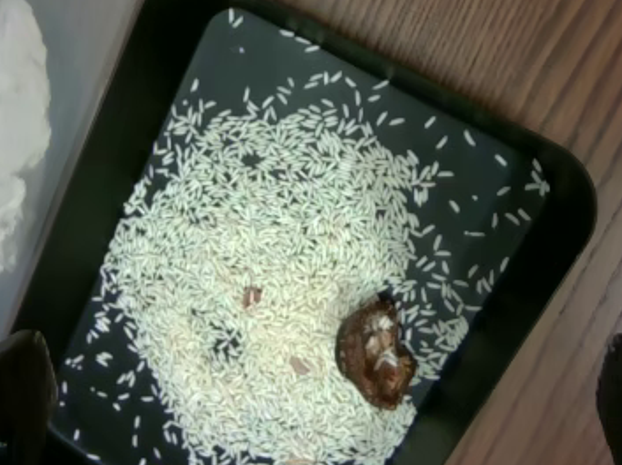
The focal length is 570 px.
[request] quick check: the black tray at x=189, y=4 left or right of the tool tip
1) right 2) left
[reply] 2) left
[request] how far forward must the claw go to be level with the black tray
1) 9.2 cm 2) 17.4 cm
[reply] 2) 17.4 cm
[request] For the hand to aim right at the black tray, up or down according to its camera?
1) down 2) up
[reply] 2) up
